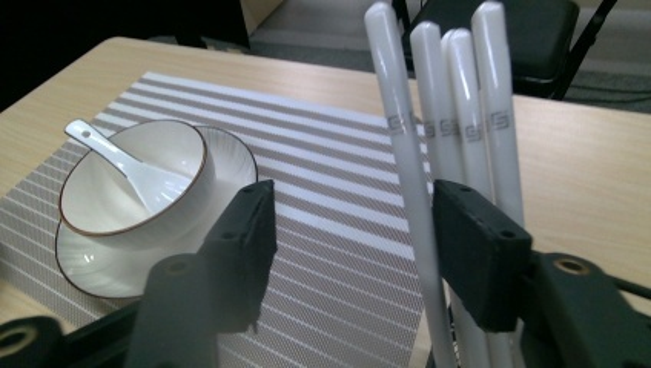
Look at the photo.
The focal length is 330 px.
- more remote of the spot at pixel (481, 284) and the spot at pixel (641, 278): The spot at pixel (641, 278)
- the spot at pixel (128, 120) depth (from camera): 17 inches
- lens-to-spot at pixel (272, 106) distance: 16 inches
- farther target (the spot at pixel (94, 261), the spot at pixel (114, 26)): The spot at pixel (114, 26)
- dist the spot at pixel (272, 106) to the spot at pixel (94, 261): 9 inches
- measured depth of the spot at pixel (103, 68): 21 inches
